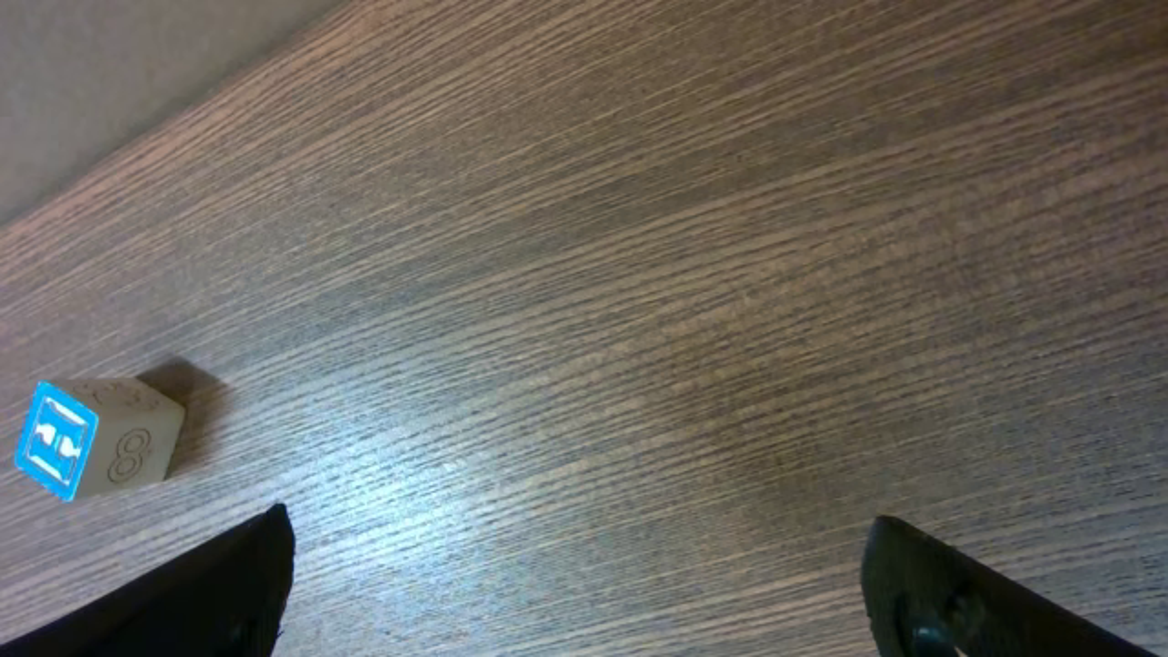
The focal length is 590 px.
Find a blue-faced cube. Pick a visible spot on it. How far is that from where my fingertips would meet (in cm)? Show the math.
Where the fingertips would meet: at (577, 543), depth ≈ 9.5 cm
Blue-faced cube: at (103, 426), depth ≈ 17.7 cm
Ahead = object depth − fingertip depth = 17.7 − 9.5 = 8.2 cm
Right of the fingertips ≈ -14.4 cm
Down from the fingertips ≈ -0.5 cm
Distance = √(ahead² + right² + down²) = √(8.2² + (-14.4)² + (-0.5)²) = 16.6 cm
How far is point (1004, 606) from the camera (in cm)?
6.5
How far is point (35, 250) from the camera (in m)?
0.226
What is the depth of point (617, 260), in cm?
16.6
